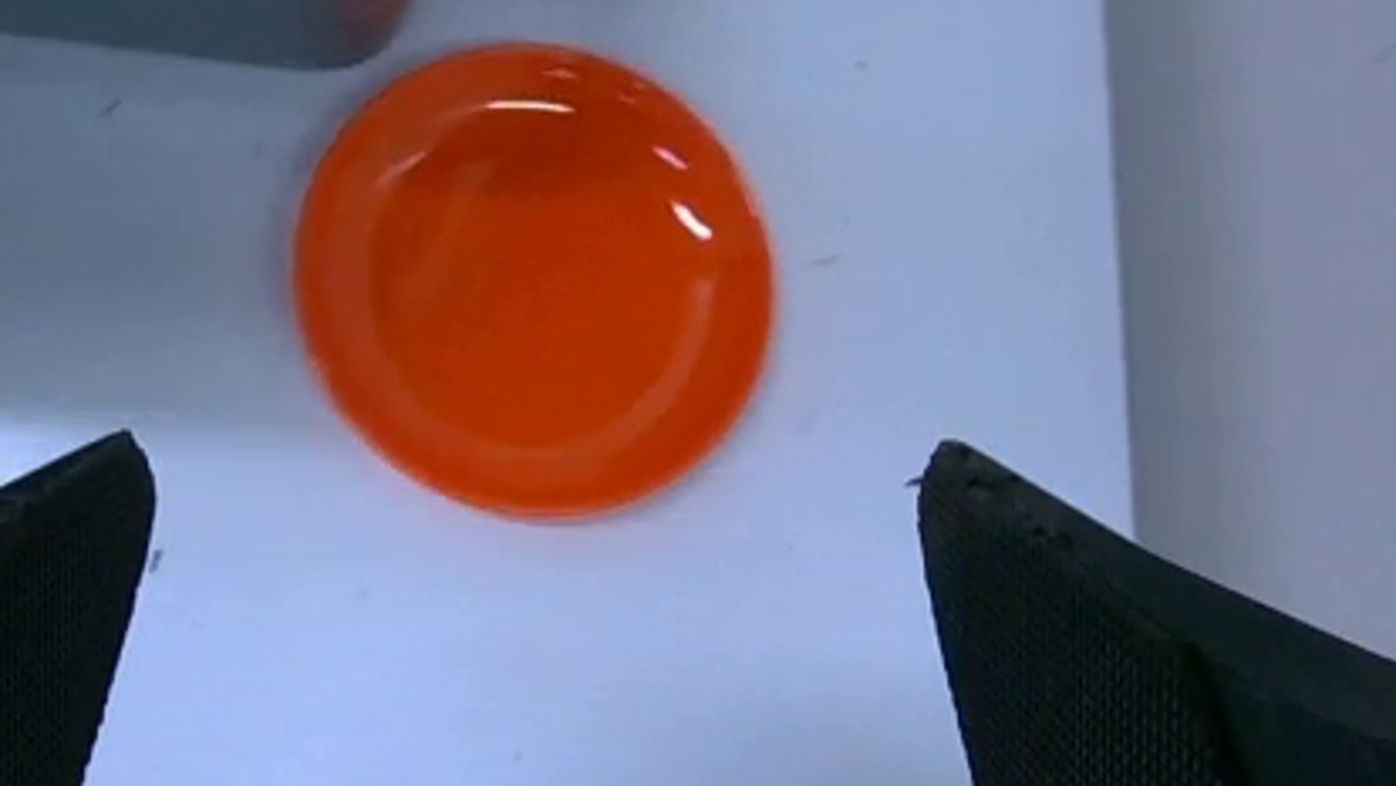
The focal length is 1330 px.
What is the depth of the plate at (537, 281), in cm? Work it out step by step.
True size ≈ 15.2 cm
Opposite edges: (295, 281), (773, 281)
Size in pixels = 773 - 295 = 478 px
Depth = focal length * true size / size in pixels = 1330 * 15.2 / 478 = 42.3 cm
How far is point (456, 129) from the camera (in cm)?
42.3
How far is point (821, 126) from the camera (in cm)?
45.8
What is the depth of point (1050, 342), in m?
0.457
